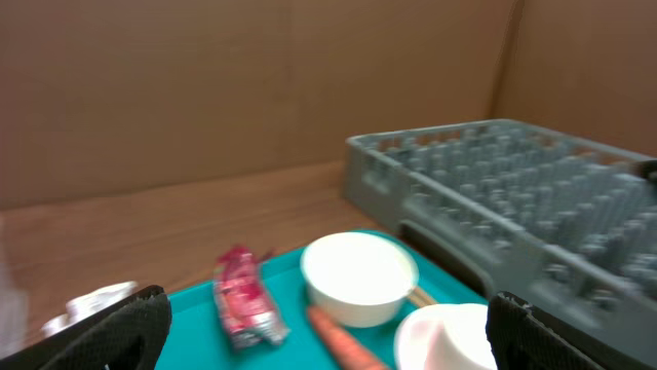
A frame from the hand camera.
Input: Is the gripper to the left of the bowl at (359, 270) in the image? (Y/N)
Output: Y
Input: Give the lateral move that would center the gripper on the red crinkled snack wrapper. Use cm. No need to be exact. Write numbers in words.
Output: eight centimetres to the left
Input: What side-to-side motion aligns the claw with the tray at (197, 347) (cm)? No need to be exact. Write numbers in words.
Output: twelve centimetres to the left
